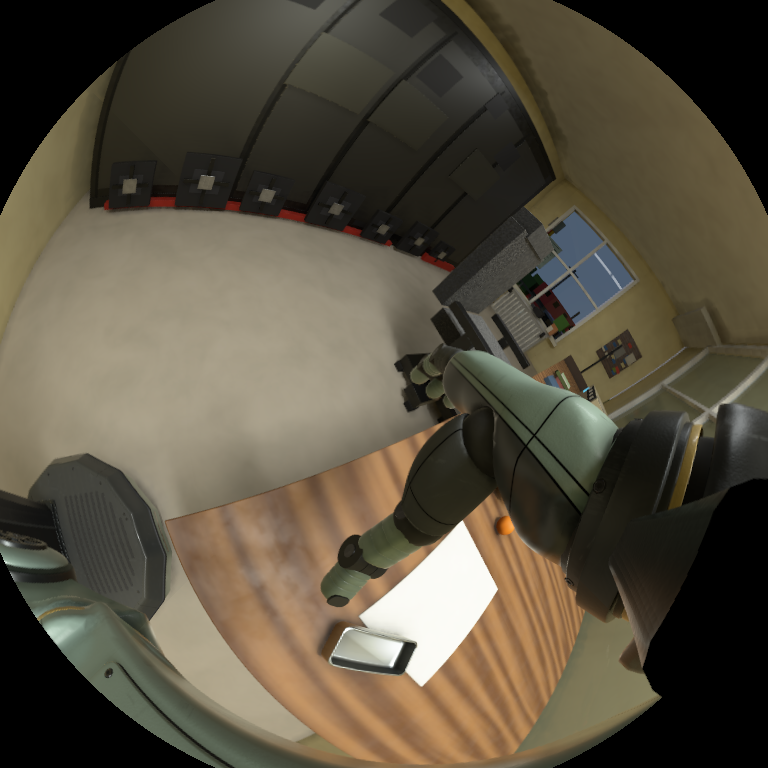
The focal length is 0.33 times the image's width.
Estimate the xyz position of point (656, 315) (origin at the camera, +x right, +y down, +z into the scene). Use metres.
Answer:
(4.730, -1.189, 2.410)

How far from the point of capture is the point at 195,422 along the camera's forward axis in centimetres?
83.2

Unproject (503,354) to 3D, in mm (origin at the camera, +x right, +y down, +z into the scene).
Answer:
(818, -202, 1591)

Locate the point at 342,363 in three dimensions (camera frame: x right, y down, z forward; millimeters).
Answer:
(-247, -122, 1485)

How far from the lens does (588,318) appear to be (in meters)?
3.381

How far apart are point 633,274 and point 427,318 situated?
4.109 metres

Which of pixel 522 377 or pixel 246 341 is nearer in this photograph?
pixel 522 377

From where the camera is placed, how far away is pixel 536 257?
4.004 feet

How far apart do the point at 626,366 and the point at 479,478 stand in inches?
203.10

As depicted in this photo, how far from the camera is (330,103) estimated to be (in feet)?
3.437

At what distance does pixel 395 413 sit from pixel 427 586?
1.248 metres

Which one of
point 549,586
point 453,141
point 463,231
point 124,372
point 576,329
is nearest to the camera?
point 549,586

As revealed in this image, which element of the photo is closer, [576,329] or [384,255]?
[384,255]

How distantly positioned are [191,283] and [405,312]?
5.749ft

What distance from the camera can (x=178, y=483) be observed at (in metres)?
0.678

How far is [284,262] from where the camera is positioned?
162.3 cm

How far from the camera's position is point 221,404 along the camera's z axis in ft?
3.087

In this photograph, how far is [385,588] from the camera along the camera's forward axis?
0.270 meters

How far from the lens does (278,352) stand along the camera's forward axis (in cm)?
125.1

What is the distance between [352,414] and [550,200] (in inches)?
220.31

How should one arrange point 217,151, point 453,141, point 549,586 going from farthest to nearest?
1. point 453,141
2. point 217,151
3. point 549,586

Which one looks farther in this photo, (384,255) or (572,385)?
(384,255)

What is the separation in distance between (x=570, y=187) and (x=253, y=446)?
6.293 m
